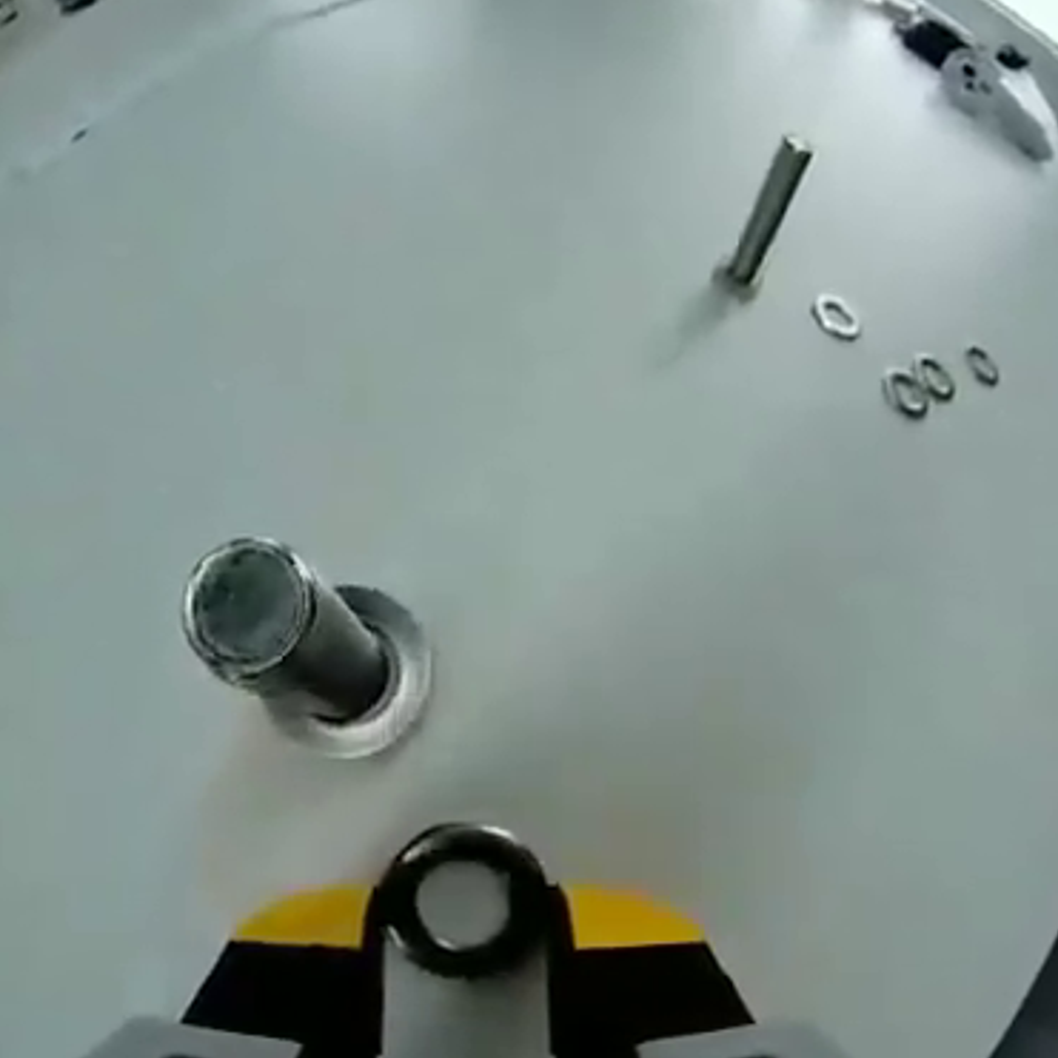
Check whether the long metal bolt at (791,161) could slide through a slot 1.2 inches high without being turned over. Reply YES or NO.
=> NO
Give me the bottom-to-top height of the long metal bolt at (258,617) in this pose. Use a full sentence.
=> The long metal bolt at (258,617) rises 2.7 inches from the work surface.
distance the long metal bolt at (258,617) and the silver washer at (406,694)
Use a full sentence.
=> The segment joining the long metal bolt at (258,617) and the silver washer at (406,694) has a length of 2.4 inches.
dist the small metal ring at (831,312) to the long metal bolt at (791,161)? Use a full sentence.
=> The vector from the small metal ring at (831,312) to the long metal bolt at (791,161) has a length of 2.7 inches.
